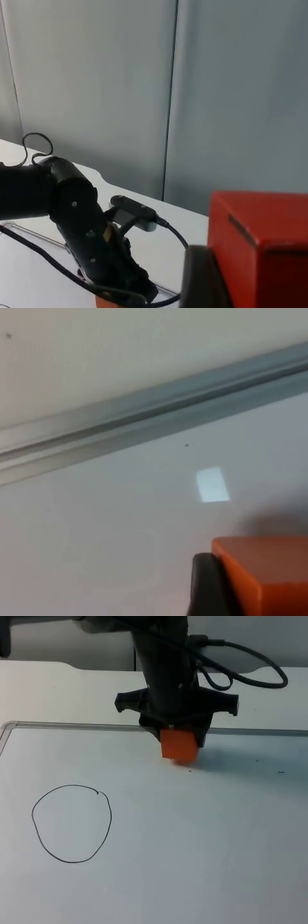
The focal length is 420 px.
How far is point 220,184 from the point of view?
2.794ft

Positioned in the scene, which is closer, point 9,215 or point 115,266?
point 9,215

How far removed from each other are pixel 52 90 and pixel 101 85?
14.0 centimetres

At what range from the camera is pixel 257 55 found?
686mm

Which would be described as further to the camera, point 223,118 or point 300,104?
point 223,118

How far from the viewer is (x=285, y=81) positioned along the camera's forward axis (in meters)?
0.687

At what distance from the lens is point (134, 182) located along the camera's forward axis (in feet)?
3.155

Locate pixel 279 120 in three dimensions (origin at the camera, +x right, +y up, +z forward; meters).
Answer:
(0.214, 0.056, 0.727)

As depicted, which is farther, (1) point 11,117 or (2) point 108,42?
(1) point 11,117

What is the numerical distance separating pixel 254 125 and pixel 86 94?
364 mm

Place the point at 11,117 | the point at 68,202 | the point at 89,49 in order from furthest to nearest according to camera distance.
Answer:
the point at 11,117, the point at 89,49, the point at 68,202

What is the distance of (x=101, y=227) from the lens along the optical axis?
479 millimetres

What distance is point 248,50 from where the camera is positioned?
2.260ft

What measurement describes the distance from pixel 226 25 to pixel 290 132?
0.211m

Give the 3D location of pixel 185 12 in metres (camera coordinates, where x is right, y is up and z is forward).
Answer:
(0.052, 0.234, 0.704)

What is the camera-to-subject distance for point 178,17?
2.353 ft

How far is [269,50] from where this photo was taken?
0.674 meters

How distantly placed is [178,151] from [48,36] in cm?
35.8

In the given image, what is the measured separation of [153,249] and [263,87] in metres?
0.337

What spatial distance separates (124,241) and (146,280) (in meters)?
0.061

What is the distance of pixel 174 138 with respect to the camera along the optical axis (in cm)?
84.5

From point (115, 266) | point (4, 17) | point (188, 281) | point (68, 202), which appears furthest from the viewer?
point (4, 17)

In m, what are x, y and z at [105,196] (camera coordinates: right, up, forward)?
(-0.101, -0.088, 0.858)
